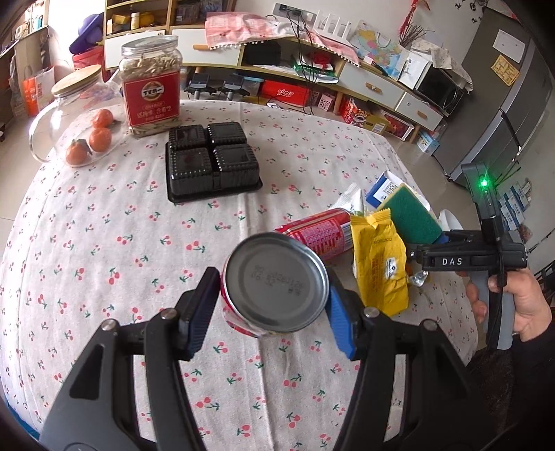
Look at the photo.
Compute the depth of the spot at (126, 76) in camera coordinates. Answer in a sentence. That's 18.5 cm.
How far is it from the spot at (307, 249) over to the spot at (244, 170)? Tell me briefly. approx 15.0 cm
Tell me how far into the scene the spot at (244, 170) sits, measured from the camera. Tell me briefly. 23.2 cm or so.
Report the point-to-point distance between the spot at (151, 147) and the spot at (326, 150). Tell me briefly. Close to 28.5 cm.
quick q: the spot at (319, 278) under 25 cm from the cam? yes
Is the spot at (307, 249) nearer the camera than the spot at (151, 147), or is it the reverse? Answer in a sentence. The spot at (307, 249) sits closer.
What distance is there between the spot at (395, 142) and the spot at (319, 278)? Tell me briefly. Somewhere around 158.1 cm.
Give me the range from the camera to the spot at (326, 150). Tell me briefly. 35.4 cm, roughly.
